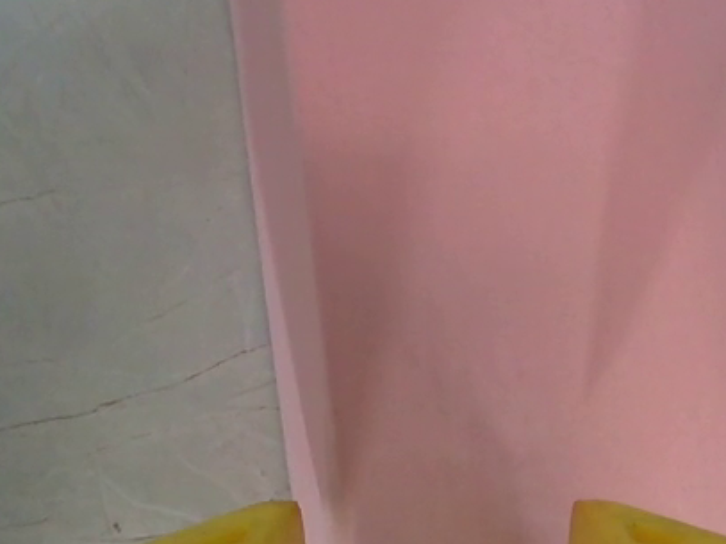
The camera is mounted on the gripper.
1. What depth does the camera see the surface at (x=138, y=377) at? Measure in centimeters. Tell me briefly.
The surface at (x=138, y=377) sits 11.8cm from the camera.
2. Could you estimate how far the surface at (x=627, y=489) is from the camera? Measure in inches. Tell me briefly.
The surface at (x=627, y=489) appears at a camera distance of 4.0in.
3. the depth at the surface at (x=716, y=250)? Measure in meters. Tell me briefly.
Relative to the camera, the surface at (x=716, y=250) sits at a depth of 0.112m.
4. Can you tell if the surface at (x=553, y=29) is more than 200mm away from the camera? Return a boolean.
False
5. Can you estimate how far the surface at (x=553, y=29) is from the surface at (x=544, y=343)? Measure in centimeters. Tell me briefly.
A straight line from the surface at (x=544, y=343) to the surface at (x=553, y=29) would be 4.6cm long.
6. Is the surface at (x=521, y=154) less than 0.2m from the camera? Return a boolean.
True
